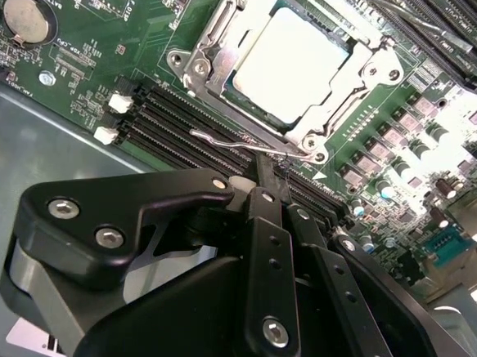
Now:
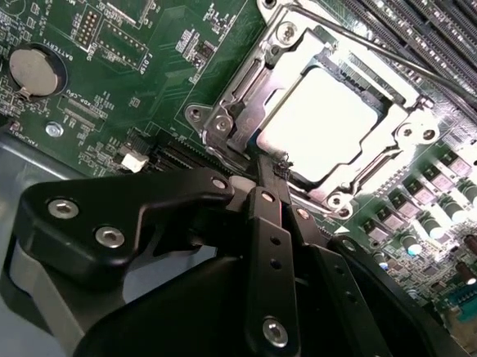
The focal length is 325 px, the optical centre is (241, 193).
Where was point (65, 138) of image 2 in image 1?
[58, 87]
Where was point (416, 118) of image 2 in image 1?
[381, 57]
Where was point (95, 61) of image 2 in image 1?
[82, 9]
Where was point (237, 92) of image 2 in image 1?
[213, 35]
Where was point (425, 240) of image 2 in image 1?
[398, 185]
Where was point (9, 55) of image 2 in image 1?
[3, 4]
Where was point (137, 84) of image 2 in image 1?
[122, 31]
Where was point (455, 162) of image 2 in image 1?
[419, 101]
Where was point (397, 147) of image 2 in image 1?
[364, 88]
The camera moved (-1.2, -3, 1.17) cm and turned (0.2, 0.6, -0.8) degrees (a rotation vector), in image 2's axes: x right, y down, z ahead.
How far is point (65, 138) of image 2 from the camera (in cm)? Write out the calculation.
Match in image 1: (58, 87)
Lens distortion: small
With the camera's turn undone = (58, 87) rotated by (-0.2, -0.6, 0.8) degrees = (55, 85)
Disparity in y = 85 - 138 = -53 px
Pixels from centre = 85 - 193 = -108 px
Depth = (focal length * move down - pixels from centre * move ahead) / disparity = (325 * (-3) - (-108) * 1.17) / (-53) = (-975 - (-126.36)) / (-53) = -848.64 / (-53) = 16.0 cm
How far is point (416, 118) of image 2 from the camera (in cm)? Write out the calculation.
Match in image 1: (381, 57)
Lens distortion: small
With the camera's turn undone = (381, 57) rotated by (-0.2, -0.6, 0.8) degrees = (379, 61)
Disparity in y = 61 - 118 = -57 px
Pixels from centre = 61 - 193 = -132 px
Depth = (focal length * move down - pixels from centre * move ahead) / disparity = (325 * (-3) - (-132) * 1.17) / (-57) = (-975 - (-154.44)) / (-57) = -820.56 / (-57) = 14.4 cm
